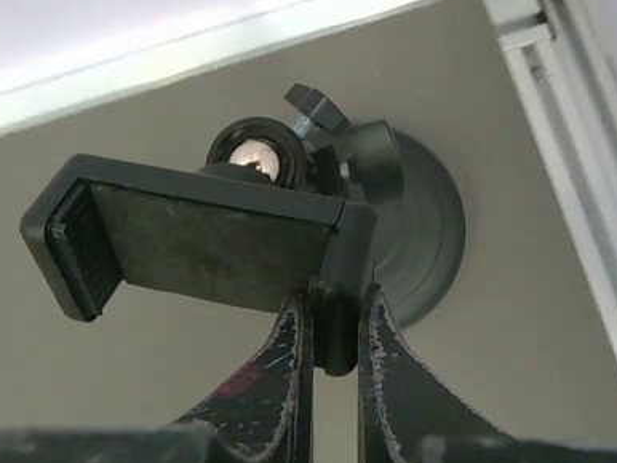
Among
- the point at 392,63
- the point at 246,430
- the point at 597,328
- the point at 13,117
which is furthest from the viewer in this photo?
the point at 13,117

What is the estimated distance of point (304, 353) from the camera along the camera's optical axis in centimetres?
10.8

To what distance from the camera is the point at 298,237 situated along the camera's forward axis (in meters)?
0.131

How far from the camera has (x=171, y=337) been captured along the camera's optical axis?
33.7 cm

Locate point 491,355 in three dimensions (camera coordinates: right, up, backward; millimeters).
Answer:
(92, -62, -310)

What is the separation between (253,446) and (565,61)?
0.339 m

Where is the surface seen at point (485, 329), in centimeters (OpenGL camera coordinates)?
(9.0, -5.0, -31.3)

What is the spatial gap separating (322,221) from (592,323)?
232mm

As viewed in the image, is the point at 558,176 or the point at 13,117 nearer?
the point at 558,176

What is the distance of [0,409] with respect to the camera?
0.343m

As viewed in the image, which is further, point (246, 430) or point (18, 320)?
point (18, 320)

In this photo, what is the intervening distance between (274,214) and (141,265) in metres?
0.041

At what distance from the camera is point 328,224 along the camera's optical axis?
0.420 feet

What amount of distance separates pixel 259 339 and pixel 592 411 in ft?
0.560

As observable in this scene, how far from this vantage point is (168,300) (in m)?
0.342

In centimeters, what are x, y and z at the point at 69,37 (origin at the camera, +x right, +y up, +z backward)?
(-13.3, 10.8, -35.7)

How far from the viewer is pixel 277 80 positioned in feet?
1.175

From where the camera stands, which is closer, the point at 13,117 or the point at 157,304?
the point at 157,304

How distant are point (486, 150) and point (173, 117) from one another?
6.96 inches

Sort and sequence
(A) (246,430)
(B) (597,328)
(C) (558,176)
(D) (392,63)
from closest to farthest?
(A) (246,430)
(B) (597,328)
(C) (558,176)
(D) (392,63)

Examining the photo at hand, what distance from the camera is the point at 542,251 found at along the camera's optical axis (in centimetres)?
31.7

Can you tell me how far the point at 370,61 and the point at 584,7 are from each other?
0.429ft

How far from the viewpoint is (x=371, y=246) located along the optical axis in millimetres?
130
